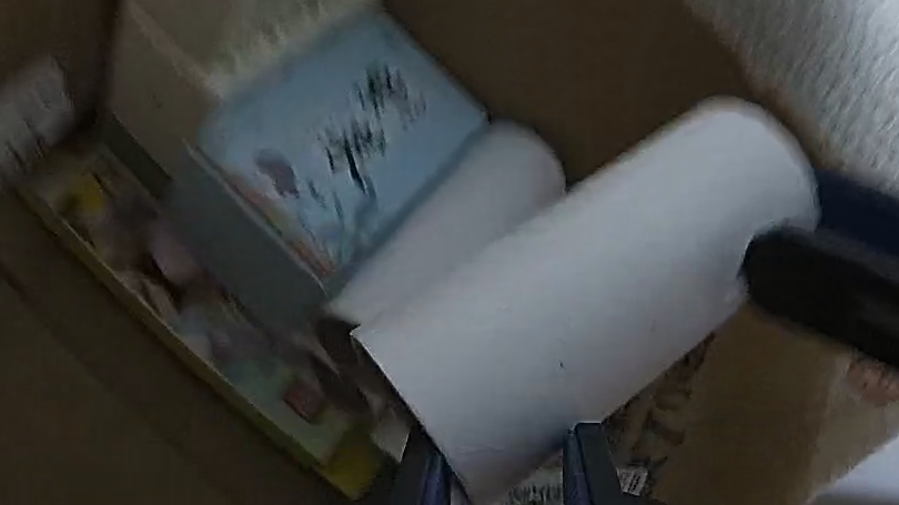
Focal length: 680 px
**Suppose two copies of the light-blue box at (x=311, y=164) slid sideways at the same speed in opposite directions. Which way, right or left, is the one that exits the photo last going?**
right

**Laying a cloth over one half of the frame, left or right, which half leaves the part of the light-blue box at (x=311, y=164) covered?**
left

